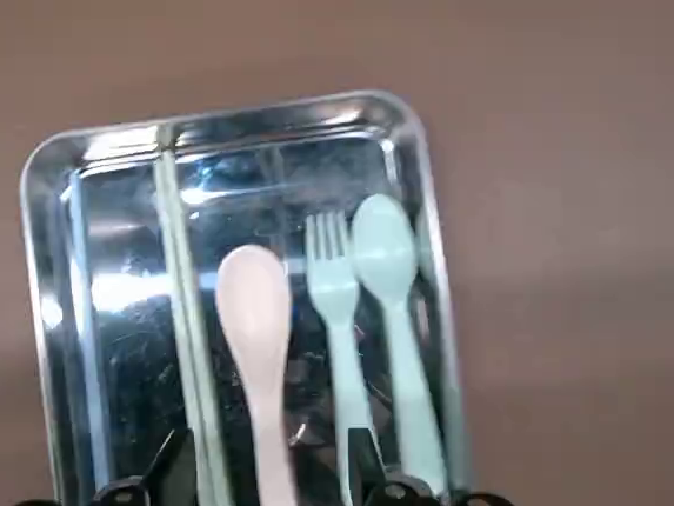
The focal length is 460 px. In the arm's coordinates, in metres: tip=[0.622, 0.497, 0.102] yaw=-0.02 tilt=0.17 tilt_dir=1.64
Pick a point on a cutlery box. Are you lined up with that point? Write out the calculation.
Cutlery box: at (45, 235)
Going straight down, the gripper lands at: (286, 394)
Offset right in the picture ≈ -0.131 m
Offset up in the picture ≈ 0.086 m
Picture right, in the arm's axes = (cos(yaw), sin(yaw)) = (cos(-0.02), sin(-0.02)) = (1.000, -0.020)
Picture up, in the arm's axes = (-sin(yaw), cos(yaw)) = (0.020, 1.000)
Move = offset right · picture right + offset up · picture up = -0.131 · (1.000, -0.020) + 0.086 · (0.020, 1.000) = (-0.129, 0.089) m
Goal = tip + move = (0.622, 0.497) + (-0.129, 0.089) = (0.493, 0.586) m
Length of the move = √((-0.129)² + 0.089²) = 0.157 m
Lined up (within 0.02 m)? 0.157 ≥ 0.02, so no
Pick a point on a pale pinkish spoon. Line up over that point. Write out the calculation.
Pale pinkish spoon: at (257, 319)
Going straight down, the gripper lands at: (286, 394)
Offset right in the picture ≈ -0.016 m
Offset up in the picture ≈ 0.041 m
Picture right, in the arm's axes = (cos(yaw), sin(yaw)) = (cos(-0.02), sin(-0.02)) = (1.000, -0.020)
Picture up, in the arm's axes = (-sin(yaw), cos(yaw)) = (0.020, 1.000)
Move = offset right · picture right + offset up · picture up = -0.016 · (1.000, -0.020) + 0.041 · (0.020, 1.000) = (-0.015, 0.041) m
Goal = tip + move = (0.622, 0.497) + (-0.015, 0.041) = (0.607, 0.538) m
Length of the move = √((-0.015)² + 0.041²) = 0.044 m
Lined up to begin with (within 0.02 m)? 0.044 ≥ 0.02, so no
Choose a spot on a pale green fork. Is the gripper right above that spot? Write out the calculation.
Pale green fork: at (333, 284)
Going straight down, the gripper lands at: (286, 394)
Offset right in the picture ≈ 0.025 m
Offset up in the picture ≈ 0.060 m
Picture right, in the arm's axes = (cos(yaw), sin(yaw)) = (cos(-0.02), sin(-0.02)) = (1.000, -0.020)
Picture up, in the arm's axes = (-sin(yaw), cos(yaw)) = (0.020, 1.000)
Move = offset right · picture right + offset up · picture up = 0.025 · (1.000, -0.020) + 0.060 · (0.020, 1.000) = (0.026, 0.059) m
Goal = tip + move = (0.622, 0.497) + (0.026, 0.059) = (0.648, 0.556) m
Length of the move = √(0.026² + 0.059²) = 0.064 m
Lined up (within 0.02 m)? 0.064 ≥ 0.02, so no
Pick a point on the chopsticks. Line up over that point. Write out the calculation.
Chopsticks: at (186, 354)
Going straight down, the gripper lands at: (286, 394)
Offset right in the picture ≈ -0.054 m
Offset up in the picture ≈ 0.022 m
Picture right, in the arm's axes = (cos(yaw), sin(yaw)) = (cos(-0.02), sin(-0.02)) = (1.000, -0.020)
Picture up, in the arm's axes = (-sin(yaw), cos(yaw)) = (0.020, 1.000)
Move = offset right · picture right + offset up · picture up = -0.054 · (1.000, -0.020) + 0.022 · (0.020, 1.000) = (-0.054, 0.023) m
Goal = tip + move = (0.622, 0.497) + (-0.054, 0.023) = (0.568, 0.520) m
Length of the move = √((-0.054)² + 0.023²) = 0.059 m
Lined up to begin with (within 0.02 m)? 0.059 ≥ 0.02, so no
